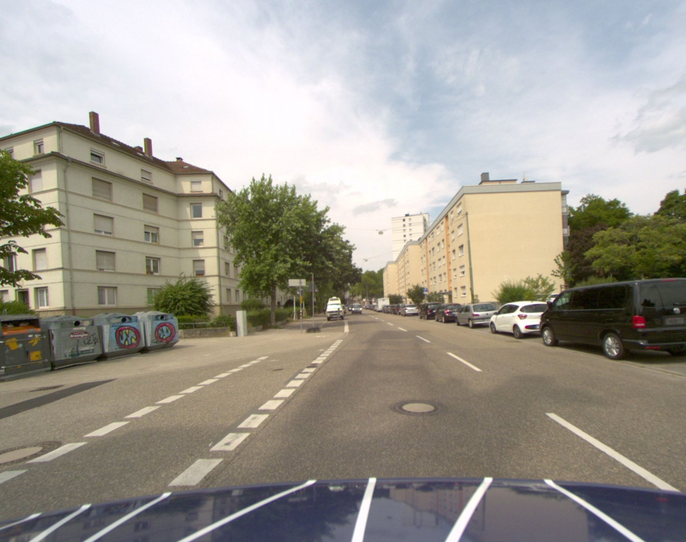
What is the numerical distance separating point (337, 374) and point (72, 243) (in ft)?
97.0

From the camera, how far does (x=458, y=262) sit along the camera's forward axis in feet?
154

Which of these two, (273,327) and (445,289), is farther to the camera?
(445,289)

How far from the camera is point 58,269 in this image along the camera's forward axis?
92.2 feet

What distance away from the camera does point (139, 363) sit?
12068 mm

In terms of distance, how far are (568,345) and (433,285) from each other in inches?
2194

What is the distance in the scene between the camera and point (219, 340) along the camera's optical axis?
18015 mm

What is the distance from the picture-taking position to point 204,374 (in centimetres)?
947

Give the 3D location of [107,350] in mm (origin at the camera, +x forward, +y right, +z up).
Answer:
(12457, -8060, -2817)

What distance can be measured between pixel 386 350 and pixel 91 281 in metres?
28.5

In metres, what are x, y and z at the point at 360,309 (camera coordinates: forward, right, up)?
(60.19, 3.45, -6.95)

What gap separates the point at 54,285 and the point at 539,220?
49.4 metres

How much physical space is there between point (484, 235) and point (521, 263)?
593 centimetres

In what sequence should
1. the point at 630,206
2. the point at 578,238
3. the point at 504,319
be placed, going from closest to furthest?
the point at 504,319, the point at 578,238, the point at 630,206

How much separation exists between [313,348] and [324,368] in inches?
189

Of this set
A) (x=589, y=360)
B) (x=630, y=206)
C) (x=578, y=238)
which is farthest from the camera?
(x=630, y=206)

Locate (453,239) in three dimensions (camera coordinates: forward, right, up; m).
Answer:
(49.50, 16.42, 4.52)

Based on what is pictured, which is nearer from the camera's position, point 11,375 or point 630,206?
point 11,375

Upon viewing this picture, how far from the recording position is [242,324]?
763 inches

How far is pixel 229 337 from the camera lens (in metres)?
18.8

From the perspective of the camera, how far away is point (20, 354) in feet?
33.8

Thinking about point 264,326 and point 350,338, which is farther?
point 264,326

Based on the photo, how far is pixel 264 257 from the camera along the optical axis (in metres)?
23.8
